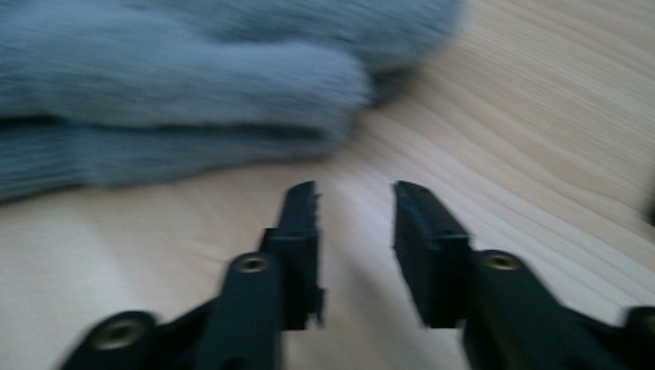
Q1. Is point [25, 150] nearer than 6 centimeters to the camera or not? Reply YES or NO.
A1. NO

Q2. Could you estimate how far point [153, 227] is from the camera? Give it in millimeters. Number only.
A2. 139

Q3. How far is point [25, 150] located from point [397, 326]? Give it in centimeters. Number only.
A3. 16.6

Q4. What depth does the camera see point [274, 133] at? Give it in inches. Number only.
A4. 5.7

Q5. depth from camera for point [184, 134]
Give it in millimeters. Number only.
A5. 141

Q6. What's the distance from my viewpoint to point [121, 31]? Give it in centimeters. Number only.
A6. 12.0

